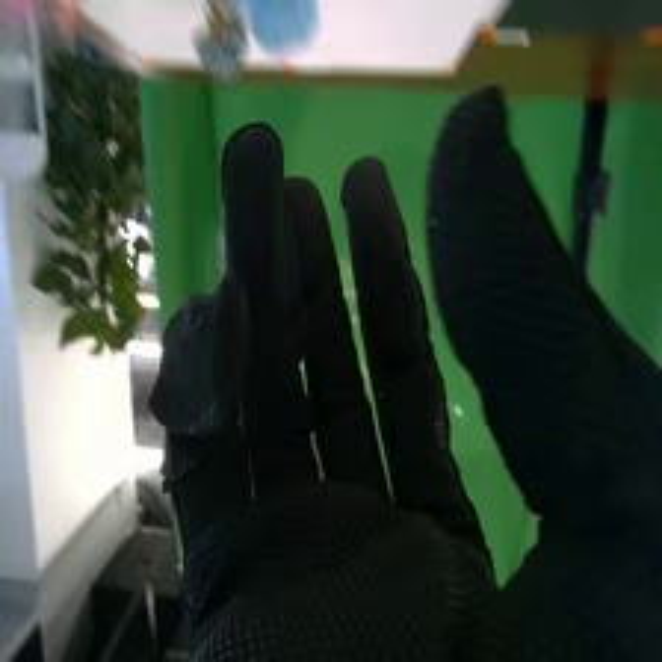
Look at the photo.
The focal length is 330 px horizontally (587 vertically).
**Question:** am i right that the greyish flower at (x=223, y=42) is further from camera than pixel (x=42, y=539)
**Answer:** No

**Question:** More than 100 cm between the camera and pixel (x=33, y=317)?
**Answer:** Yes

